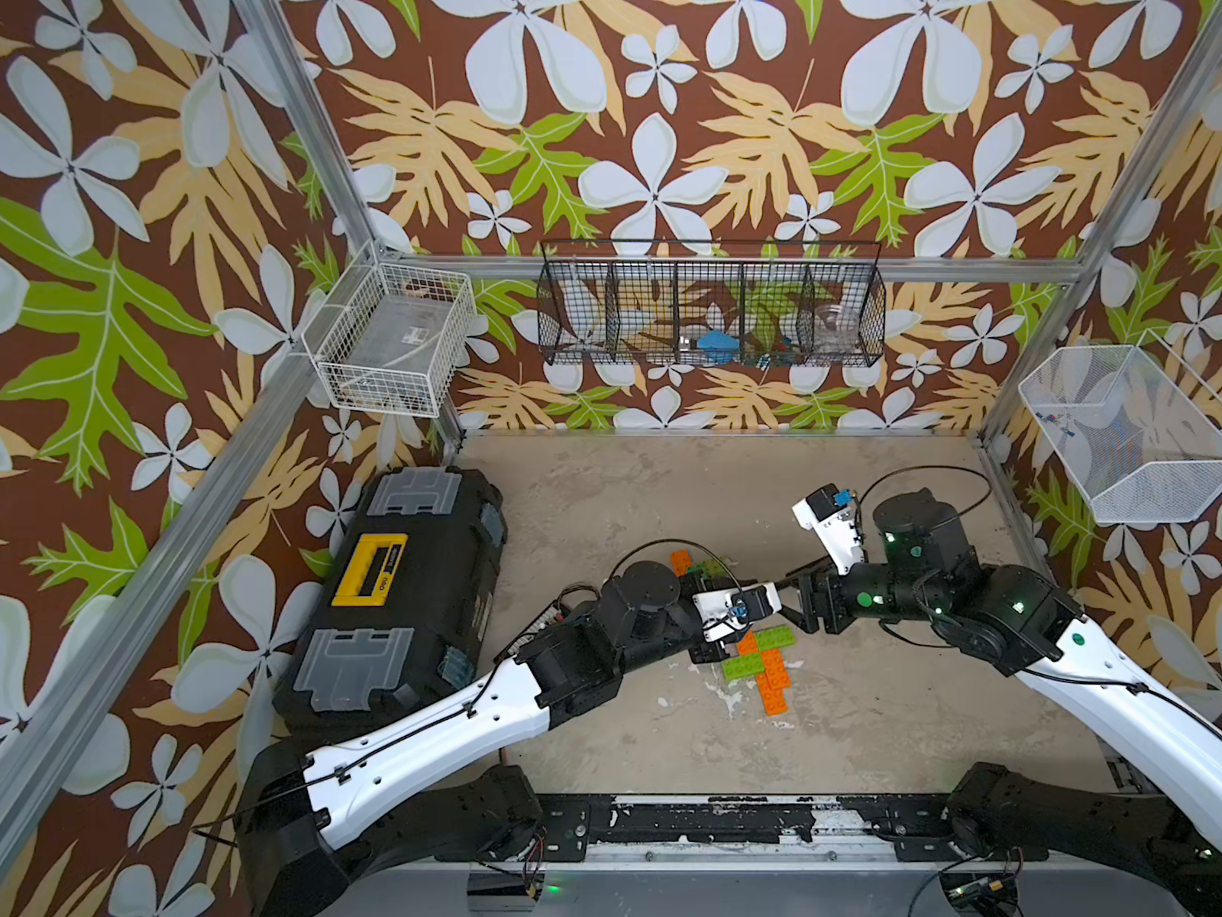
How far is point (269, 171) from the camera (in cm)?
72.8
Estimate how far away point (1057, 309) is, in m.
1.01
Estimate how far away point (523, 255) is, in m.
0.95
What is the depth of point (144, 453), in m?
0.56
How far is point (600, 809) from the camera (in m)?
0.78
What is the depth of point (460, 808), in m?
0.59
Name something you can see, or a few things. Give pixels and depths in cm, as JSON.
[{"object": "black yellow toolbox", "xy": [397, 630], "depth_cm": 74.4}, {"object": "white mesh basket", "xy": [1118, 419], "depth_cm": 89.5}, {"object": "black base rail", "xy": [919, 827], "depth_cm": 75.7}, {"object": "black wire basket", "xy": [790, 303], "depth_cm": 98.8}, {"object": "white wire basket", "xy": [386, 339], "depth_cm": 86.8}]
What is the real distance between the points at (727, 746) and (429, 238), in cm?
94.0
